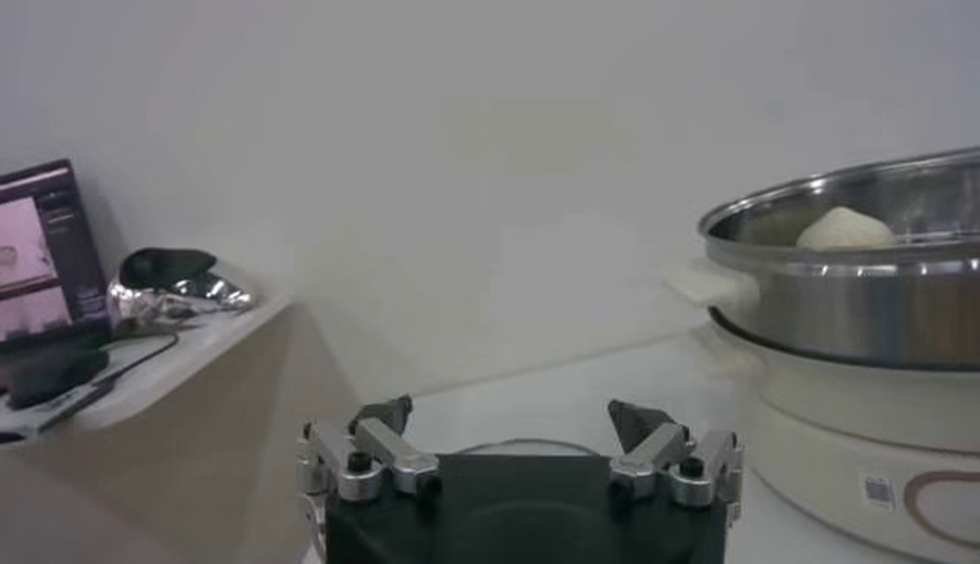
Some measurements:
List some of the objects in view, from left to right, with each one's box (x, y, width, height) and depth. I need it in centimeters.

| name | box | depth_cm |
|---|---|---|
| laptop | [0, 159, 110, 233] | 70.5 |
| black computer mouse | [8, 348, 101, 63] | 47.8 |
| white electric cooker | [404, 323, 571, 241] | 35.9 |
| white electric cooker | [665, 147, 315, 417] | 28.8 |
| stainless steel steamer pot | [666, 149, 314, 222] | 26.9 |
| white steamed bun | [796, 207, 100, 43] | 43.5 |

